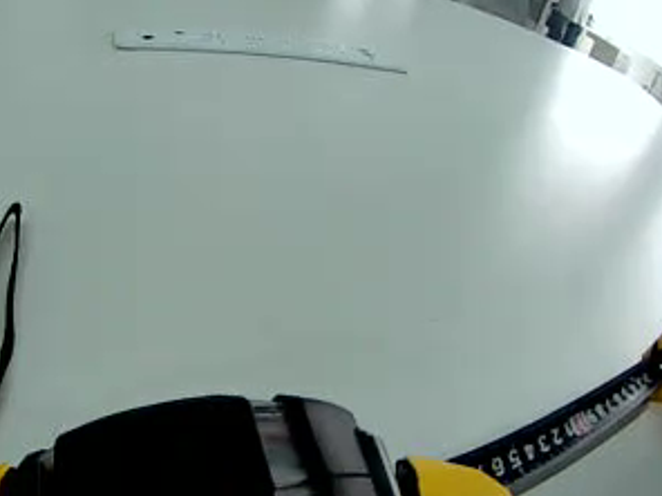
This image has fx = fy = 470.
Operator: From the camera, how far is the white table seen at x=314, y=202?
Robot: About 26.2 centimeters.
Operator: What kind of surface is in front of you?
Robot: It is a smooth, shiny white surface that looks like a tabletop.
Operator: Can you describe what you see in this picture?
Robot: A long, thin white strip with dark marks lies on a glossy white surface, with a black cord-like loop at the left edge and black and yellow parts and a dark numbered tape or blade in the foreground.
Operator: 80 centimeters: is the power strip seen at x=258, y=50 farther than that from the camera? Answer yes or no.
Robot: No.
